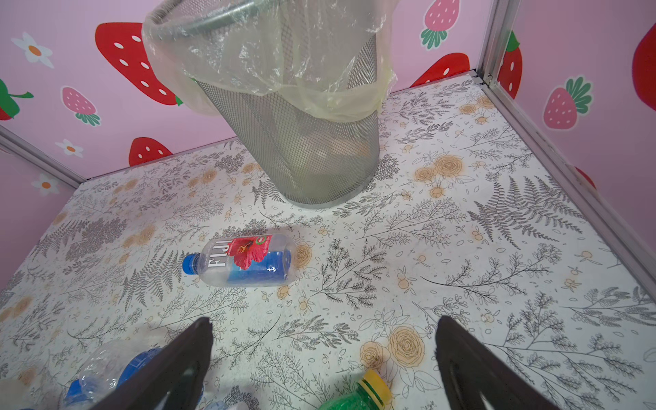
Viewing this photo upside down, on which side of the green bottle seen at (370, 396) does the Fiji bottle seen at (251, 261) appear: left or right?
Right.

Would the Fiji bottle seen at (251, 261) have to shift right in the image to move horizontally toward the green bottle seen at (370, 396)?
Yes.

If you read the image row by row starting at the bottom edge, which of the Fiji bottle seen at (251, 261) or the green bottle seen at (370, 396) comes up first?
The green bottle.

